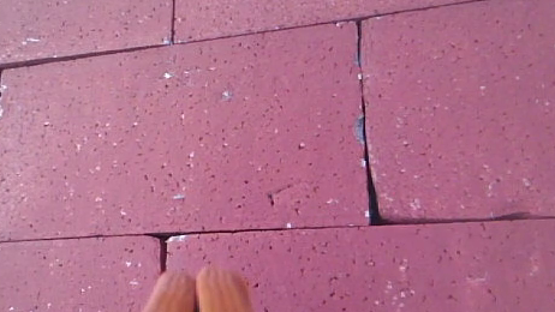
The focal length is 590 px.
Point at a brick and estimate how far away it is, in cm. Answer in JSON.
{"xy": [476, 87], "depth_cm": 30.6}
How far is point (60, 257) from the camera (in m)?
0.36
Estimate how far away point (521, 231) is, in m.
0.28
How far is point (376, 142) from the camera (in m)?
0.32
